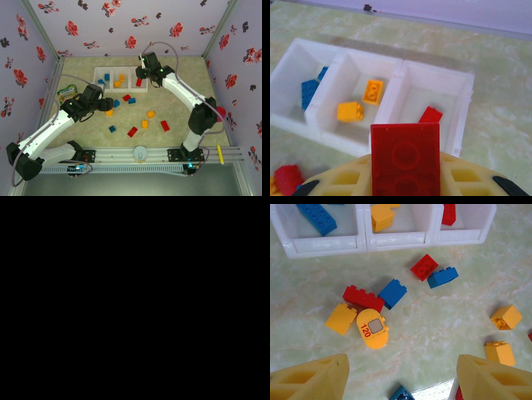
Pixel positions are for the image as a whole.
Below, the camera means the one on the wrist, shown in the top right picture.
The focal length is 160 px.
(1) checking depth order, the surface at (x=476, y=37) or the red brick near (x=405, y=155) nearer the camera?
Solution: the red brick near (x=405, y=155)
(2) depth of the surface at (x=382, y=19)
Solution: 42.9 cm
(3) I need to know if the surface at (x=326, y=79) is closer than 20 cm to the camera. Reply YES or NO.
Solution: NO
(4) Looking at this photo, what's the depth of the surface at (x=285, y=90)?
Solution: 33.2 cm
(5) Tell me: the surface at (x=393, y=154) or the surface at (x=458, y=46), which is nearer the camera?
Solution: the surface at (x=393, y=154)
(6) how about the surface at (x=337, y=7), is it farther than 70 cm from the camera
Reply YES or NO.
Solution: NO
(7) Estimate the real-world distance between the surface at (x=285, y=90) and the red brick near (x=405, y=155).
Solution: 36.4 cm
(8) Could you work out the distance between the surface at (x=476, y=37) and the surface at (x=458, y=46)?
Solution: 4.7 cm
